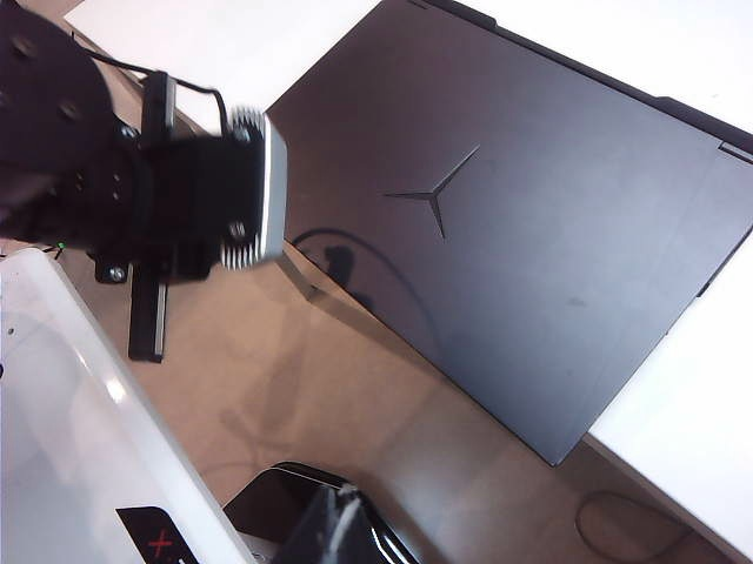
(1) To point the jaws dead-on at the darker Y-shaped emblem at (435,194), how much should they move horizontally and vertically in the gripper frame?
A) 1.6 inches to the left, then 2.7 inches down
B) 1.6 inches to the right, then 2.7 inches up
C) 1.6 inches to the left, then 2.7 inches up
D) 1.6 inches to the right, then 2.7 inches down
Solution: D)
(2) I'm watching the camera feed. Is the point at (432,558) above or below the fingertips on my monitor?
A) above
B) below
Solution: B)
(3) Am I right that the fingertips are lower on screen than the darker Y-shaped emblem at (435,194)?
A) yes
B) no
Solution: A)
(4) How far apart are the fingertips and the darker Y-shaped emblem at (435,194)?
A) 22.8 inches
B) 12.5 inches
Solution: B)
